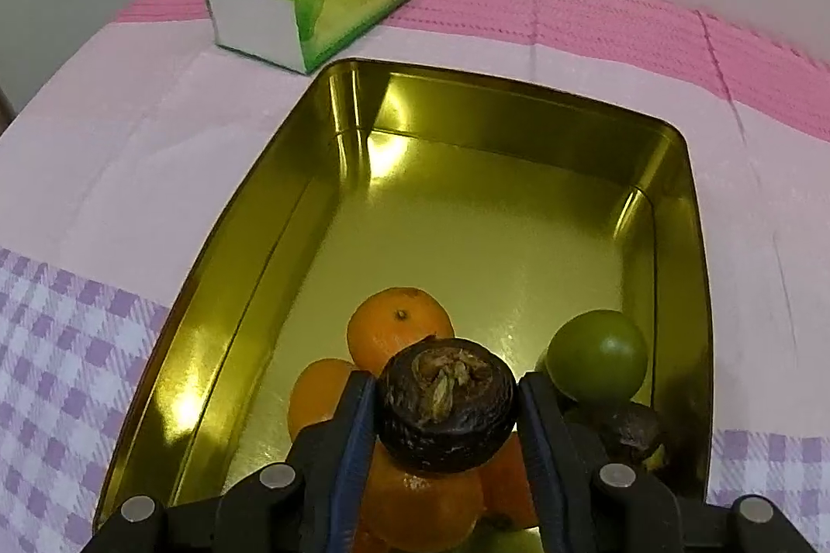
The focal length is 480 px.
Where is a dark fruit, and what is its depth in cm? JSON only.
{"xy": [444, 409], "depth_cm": 10.2}
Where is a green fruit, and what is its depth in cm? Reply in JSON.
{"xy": [600, 354], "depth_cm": 15.6}
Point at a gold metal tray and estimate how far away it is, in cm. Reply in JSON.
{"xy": [535, 207], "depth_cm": 22.9}
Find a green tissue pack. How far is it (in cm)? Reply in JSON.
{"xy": [294, 0], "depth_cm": 23.9}
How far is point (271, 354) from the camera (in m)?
0.182
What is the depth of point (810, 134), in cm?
29.1
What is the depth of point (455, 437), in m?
0.100
